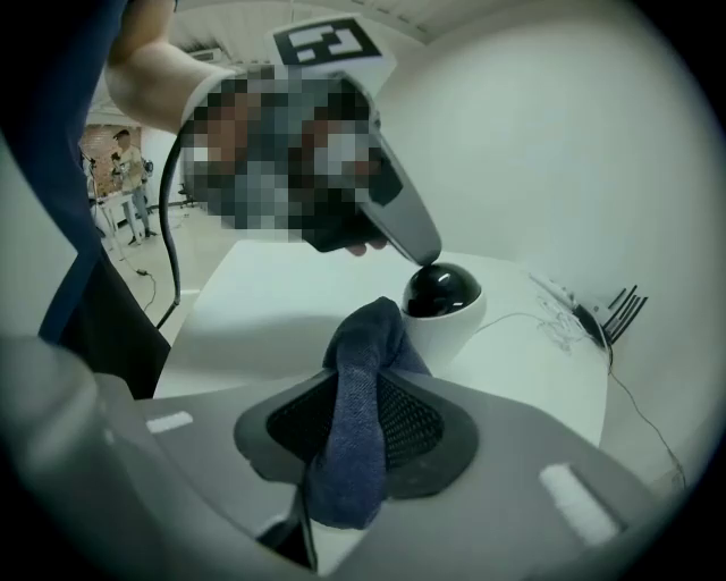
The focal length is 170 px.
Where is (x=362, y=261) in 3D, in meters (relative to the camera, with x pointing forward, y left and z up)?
(0.352, -0.002, 0.051)

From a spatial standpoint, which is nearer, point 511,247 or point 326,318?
point 326,318

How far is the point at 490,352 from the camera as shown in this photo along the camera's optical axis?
0.203m

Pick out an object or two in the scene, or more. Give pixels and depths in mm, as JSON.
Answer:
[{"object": "cloth", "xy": [361, 410], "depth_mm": 92}]

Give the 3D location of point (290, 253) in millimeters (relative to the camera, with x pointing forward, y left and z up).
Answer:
(324, 140, 64)

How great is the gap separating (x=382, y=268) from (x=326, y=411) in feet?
0.945

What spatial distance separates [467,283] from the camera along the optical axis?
4.59 inches

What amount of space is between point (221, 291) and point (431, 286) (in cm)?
26.2

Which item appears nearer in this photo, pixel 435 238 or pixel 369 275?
pixel 435 238

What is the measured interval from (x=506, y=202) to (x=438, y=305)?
41.29 inches

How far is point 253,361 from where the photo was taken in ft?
0.464

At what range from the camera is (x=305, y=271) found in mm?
284

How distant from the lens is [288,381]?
80 millimetres

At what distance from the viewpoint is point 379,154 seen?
2.79 inches

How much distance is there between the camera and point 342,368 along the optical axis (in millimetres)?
101

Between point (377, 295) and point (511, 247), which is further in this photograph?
point (511, 247)

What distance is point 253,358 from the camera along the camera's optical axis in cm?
14.4

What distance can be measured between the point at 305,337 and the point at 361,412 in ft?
0.357
